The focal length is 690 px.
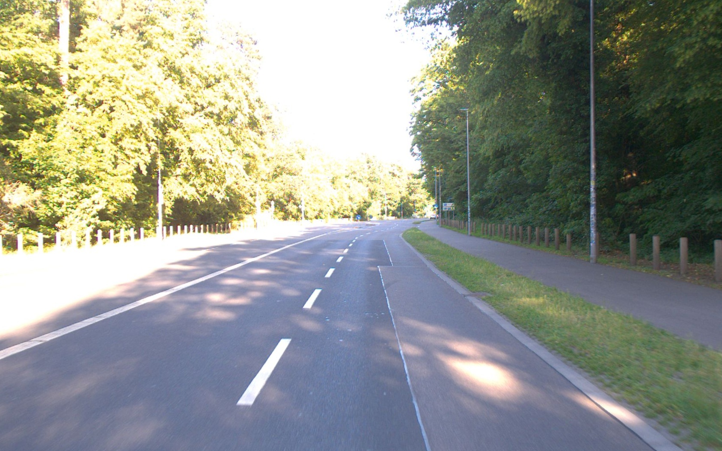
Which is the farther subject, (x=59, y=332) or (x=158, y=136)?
(x=158, y=136)

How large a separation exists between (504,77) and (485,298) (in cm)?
1284

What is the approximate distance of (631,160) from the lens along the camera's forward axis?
3121cm

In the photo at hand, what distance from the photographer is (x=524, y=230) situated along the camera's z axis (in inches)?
1359

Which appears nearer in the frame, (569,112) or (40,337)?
(40,337)

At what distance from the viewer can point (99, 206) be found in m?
38.0

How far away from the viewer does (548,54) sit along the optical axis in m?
23.3

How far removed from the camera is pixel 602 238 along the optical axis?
78.8ft

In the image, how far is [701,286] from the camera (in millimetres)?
14282

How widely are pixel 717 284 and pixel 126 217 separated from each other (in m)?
35.7

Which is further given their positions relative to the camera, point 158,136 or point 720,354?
point 158,136

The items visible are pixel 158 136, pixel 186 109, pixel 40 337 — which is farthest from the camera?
pixel 186 109

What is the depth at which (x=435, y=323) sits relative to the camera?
10.3 m

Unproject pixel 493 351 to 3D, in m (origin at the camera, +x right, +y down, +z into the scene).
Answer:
(1.56, 1.42, 8.15)

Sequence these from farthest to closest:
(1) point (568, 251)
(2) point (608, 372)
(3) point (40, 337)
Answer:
1. (1) point (568, 251)
2. (3) point (40, 337)
3. (2) point (608, 372)

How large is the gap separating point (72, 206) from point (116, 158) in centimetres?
583

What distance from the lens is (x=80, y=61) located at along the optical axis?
1475 inches

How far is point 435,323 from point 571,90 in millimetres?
16708

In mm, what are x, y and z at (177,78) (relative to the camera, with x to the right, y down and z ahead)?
(-12966, -9915, 49033)

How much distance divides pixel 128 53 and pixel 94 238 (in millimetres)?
10321

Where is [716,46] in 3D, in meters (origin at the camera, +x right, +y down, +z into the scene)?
(8.39, -4.03, 16.08)

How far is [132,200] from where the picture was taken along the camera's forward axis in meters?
46.7

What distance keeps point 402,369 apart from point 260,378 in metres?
1.44
